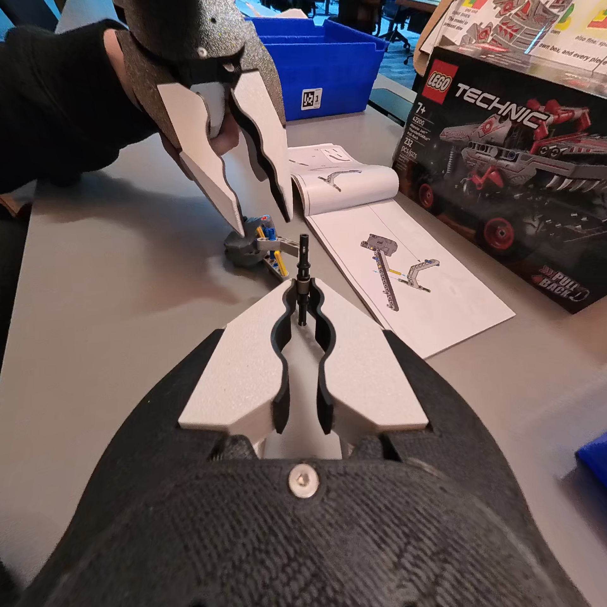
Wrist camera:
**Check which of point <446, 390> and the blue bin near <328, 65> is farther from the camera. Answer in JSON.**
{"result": "blue bin near <328, 65>"}

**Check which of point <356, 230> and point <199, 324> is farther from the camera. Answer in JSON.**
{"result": "point <356, 230>"}

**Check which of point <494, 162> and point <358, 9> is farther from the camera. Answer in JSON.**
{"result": "point <358, 9>"}

